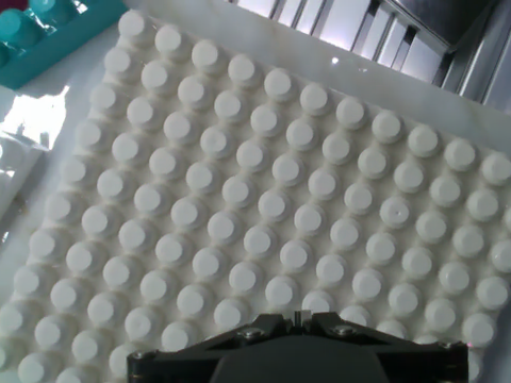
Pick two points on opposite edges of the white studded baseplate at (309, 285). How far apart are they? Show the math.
True size ≈ 37.1 cm
Edges: (59, 188), (481, 353)
Size in the image = √((481 - 59)² + (353 - 188)²) = 453 px
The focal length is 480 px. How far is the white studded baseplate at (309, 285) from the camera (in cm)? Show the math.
Distance from the camera = focal length × true size / size in the image = 480 × 37.1 / 453 = 39.3 cm
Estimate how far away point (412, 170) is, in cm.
39.0
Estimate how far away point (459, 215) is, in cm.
39.4
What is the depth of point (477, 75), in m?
0.439
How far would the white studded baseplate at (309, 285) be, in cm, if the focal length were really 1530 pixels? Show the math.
Distance from the camera = focal length × true size / size in the image = 1530 × 37.1 / 453 = 125.3 cm
